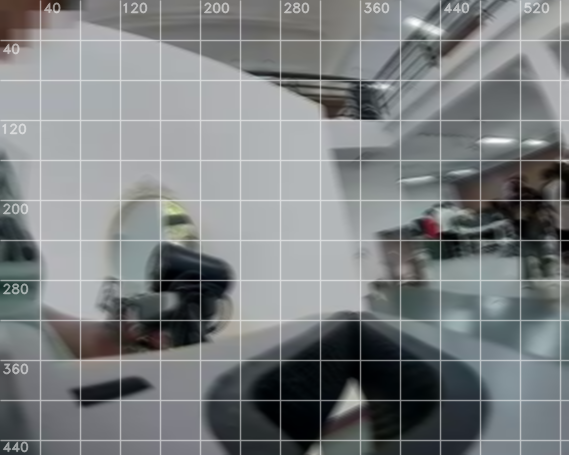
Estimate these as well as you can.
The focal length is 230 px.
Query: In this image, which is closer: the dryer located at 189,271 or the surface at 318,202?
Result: dryer located at 189,271
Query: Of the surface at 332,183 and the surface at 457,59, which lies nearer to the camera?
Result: surface at 332,183
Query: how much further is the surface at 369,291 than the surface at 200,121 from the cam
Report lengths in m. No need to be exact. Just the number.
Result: 3.1
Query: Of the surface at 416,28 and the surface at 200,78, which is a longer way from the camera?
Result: surface at 416,28
